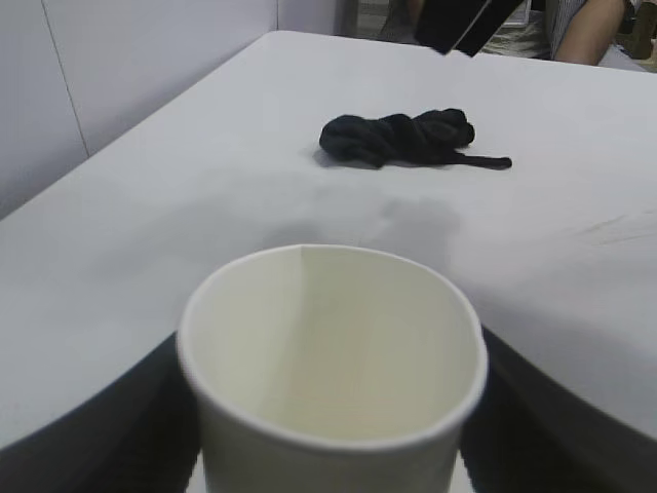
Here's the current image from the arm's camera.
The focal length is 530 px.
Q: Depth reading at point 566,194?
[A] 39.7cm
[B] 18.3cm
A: A
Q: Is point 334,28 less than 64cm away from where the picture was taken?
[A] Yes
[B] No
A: B
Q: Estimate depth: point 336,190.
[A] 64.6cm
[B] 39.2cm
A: B
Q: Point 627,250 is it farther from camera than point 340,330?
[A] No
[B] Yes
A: B
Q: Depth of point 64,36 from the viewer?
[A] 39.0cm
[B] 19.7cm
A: A
